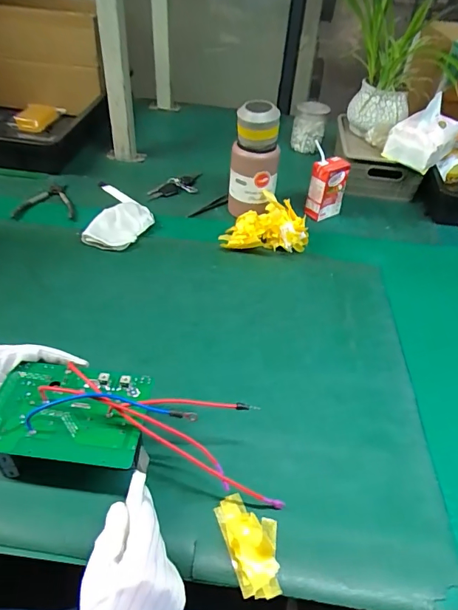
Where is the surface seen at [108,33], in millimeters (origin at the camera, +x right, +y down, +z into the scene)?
(-203, -457, 719)

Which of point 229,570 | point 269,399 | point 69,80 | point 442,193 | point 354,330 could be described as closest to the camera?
point 229,570

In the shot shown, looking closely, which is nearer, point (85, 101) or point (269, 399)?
point (269, 399)

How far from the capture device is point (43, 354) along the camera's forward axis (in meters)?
0.480

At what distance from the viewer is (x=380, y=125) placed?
85.5 centimetres

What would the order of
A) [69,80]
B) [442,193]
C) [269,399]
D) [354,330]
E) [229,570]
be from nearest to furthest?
[229,570] < [269,399] < [354,330] < [442,193] < [69,80]

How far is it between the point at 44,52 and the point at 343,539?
1062 mm

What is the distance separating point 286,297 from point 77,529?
1.372ft

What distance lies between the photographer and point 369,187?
0.876 metres

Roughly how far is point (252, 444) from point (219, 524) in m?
0.094

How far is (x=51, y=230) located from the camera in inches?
28.75

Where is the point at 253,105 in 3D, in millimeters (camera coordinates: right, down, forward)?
(39, -313, 669)

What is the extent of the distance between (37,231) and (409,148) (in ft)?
2.253

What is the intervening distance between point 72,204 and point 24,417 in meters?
0.475

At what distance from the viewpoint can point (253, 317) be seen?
0.639m

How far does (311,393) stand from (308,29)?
4.194 ft

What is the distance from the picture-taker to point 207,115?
103.8 centimetres

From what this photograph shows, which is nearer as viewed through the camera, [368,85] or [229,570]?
[229,570]

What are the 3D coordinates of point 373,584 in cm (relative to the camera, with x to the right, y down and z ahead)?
(13.3, 25.7, 39.3)

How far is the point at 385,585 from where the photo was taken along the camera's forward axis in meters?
0.392

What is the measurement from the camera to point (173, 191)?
850 mm

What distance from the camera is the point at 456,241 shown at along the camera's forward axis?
805mm

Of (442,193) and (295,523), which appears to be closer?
(295,523)
